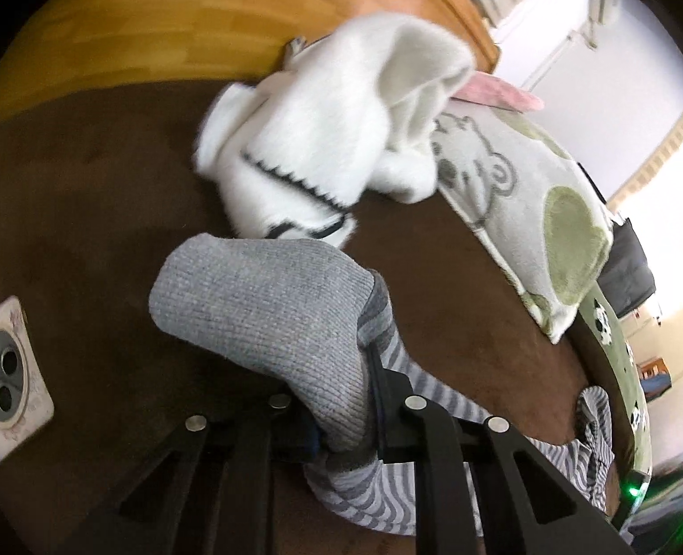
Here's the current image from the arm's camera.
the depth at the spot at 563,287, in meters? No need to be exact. 0.41 m
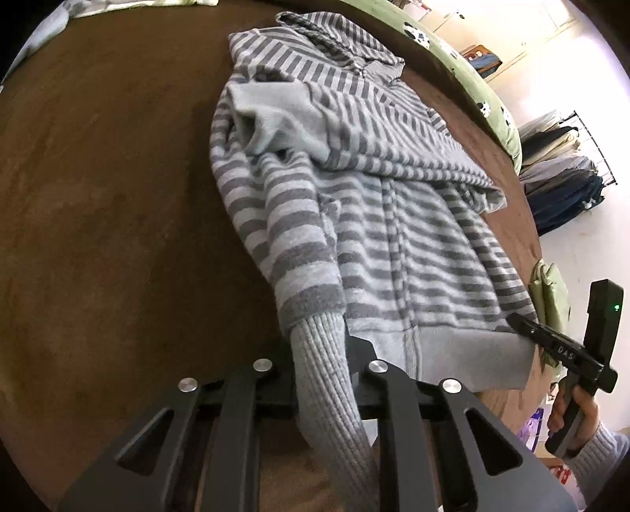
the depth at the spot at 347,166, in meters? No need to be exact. 0.21 m
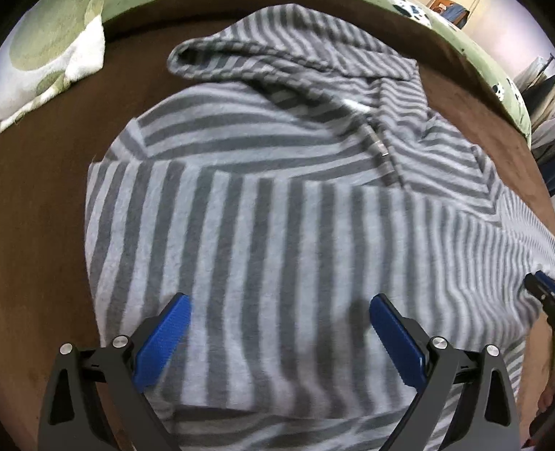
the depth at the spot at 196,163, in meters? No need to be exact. 0.12 m
